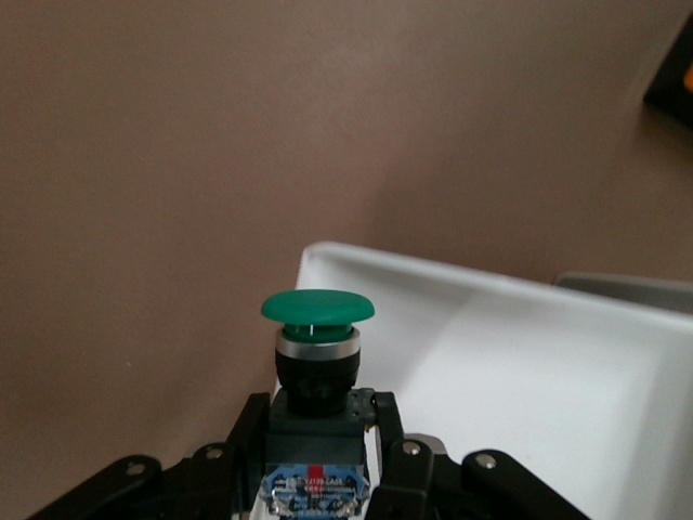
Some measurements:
[request] Compute the real length of the green-capped button @ 314,314. Roughly is fine. Reply in plain English.
[reply] Best guess, 3 centimetres.
